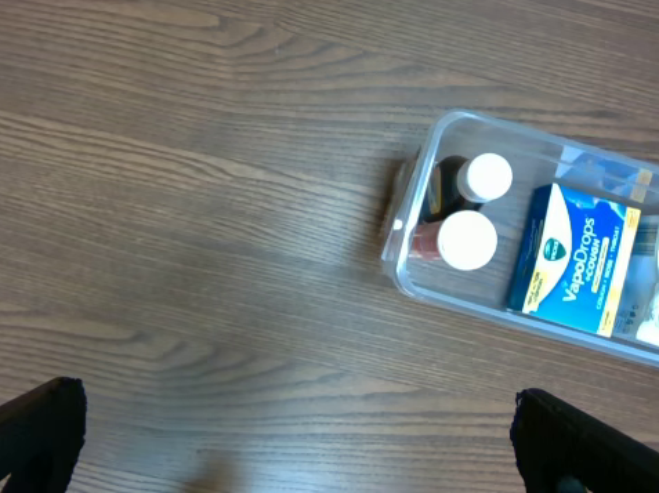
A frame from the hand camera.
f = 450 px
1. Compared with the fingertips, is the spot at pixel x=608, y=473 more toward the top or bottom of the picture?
bottom
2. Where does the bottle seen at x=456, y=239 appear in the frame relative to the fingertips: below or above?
above
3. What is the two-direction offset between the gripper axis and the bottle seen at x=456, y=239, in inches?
3.7 in right / 1.6 in down
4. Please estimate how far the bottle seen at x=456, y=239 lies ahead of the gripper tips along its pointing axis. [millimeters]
166 mm
